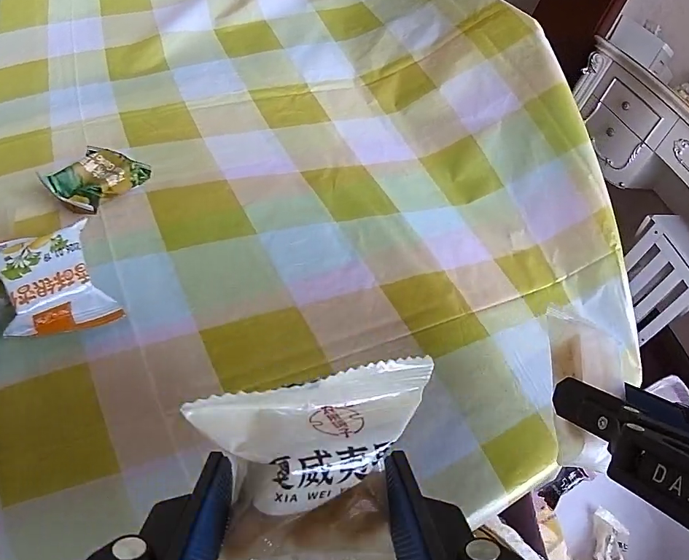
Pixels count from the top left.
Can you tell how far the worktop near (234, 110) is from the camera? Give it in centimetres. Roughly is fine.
35

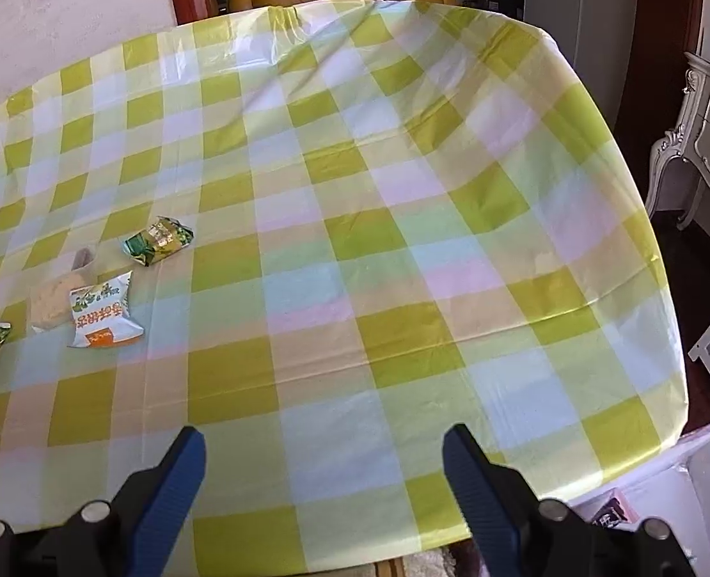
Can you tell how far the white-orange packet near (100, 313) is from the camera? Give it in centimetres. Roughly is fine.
24

